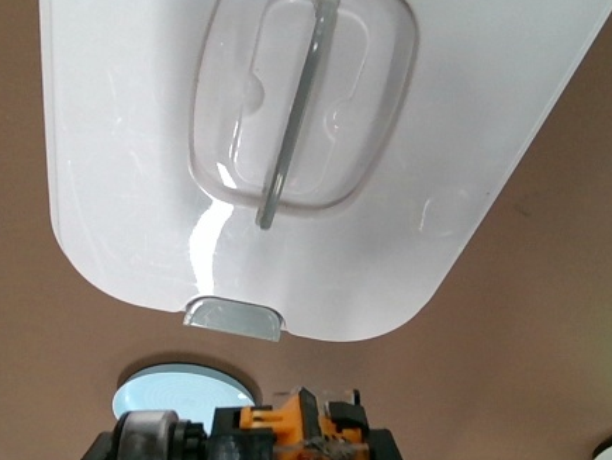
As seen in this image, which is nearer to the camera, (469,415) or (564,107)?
(564,107)

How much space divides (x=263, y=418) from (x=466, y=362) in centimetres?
53.3

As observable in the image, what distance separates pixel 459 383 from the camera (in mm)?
658

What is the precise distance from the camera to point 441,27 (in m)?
0.243

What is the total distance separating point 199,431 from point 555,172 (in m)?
0.413

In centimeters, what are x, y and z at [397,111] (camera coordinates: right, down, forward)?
(4.4, -5.7, 26.8)

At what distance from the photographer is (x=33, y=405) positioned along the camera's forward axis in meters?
0.702

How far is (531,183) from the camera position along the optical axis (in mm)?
472

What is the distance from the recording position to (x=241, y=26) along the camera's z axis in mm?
240

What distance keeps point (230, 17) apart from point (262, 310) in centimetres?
18.2

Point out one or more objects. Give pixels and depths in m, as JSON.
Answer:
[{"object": "lid handle", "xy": [300, 110], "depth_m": 0.262}]

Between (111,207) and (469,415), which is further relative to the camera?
(469,415)

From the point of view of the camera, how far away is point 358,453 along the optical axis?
0.134m

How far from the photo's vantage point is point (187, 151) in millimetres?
279

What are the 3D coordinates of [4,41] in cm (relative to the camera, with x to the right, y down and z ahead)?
(-22.1, -13.8, 39.1)

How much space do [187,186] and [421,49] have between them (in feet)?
0.444

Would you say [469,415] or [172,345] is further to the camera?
[469,415]

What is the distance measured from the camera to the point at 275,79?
256 millimetres
